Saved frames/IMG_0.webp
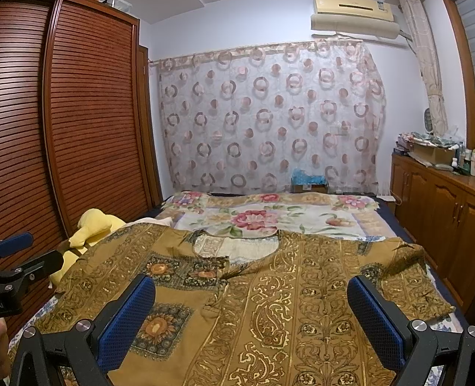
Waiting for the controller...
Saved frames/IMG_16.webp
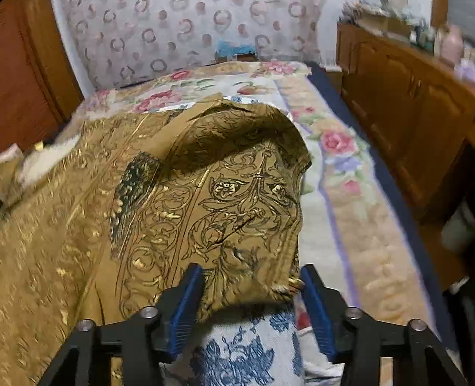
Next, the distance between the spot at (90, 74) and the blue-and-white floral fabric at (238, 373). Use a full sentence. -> The segment joining the spot at (90, 74) and the blue-and-white floral fabric at (238, 373) has a length of 248 cm.
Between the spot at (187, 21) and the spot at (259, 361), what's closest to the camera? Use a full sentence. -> In the comparison between the spot at (187, 21) and the spot at (259, 361), the closer to the camera is the spot at (259, 361).
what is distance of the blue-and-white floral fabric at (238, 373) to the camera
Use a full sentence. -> The photo places the blue-and-white floral fabric at (238, 373) at a depth of 9 cm.
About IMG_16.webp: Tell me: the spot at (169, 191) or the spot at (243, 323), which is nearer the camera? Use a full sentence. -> Comparing how far the spot at (169, 191) and the spot at (243, 323) are from the camera, the nearer is the spot at (243, 323).
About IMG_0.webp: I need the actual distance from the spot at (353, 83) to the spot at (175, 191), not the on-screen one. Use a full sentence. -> The direct distance between the spot at (353, 83) and the spot at (175, 191) works out to 216 cm.
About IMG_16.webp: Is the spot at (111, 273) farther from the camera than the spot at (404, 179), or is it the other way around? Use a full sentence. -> Between the spot at (111, 273) and the spot at (404, 179), the more distant from the lens is the spot at (404, 179).
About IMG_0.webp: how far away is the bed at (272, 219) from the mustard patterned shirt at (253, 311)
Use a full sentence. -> The Euclidean distance from the mustard patterned shirt at (253, 311) to the bed at (272, 219) measures 93 cm.
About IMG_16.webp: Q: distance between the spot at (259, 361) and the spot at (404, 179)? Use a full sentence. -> Taking depth into account, the spot at (259, 361) and the spot at (404, 179) are 135 cm apart.
